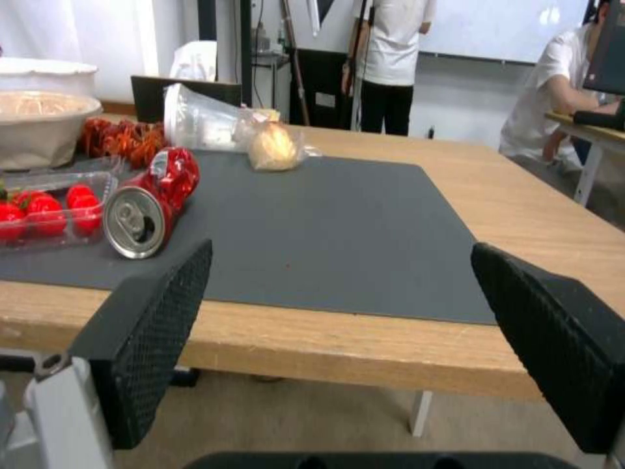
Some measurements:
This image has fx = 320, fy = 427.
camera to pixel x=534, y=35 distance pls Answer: 2216 millimetres
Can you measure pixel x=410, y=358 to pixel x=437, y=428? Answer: 1013 millimetres
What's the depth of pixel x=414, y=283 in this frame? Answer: 288 millimetres
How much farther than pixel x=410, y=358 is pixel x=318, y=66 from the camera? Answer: 2349 millimetres
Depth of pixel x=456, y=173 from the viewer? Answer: 579 millimetres
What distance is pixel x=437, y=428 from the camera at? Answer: 1065 millimetres
